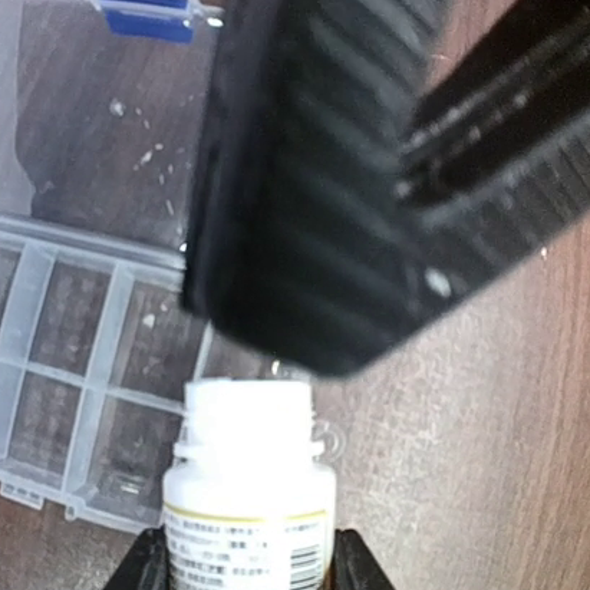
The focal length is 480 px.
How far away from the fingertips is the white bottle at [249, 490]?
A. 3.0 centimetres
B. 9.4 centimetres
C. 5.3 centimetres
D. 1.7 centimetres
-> A
